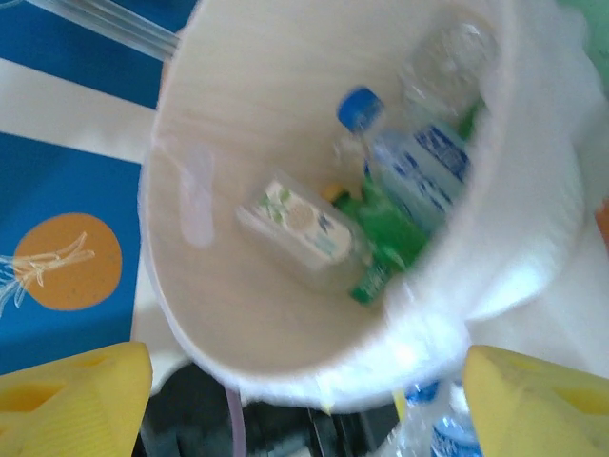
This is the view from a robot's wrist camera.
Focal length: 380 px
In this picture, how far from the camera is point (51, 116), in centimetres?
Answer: Around 59.4 centimetres
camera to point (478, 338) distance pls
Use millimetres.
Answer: Around 387 millimetres
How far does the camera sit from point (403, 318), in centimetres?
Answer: Around 12.4 centimetres
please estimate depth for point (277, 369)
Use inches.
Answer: Around 6.7 inches
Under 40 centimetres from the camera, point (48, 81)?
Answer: No
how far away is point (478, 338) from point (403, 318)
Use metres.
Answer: Around 0.314 metres
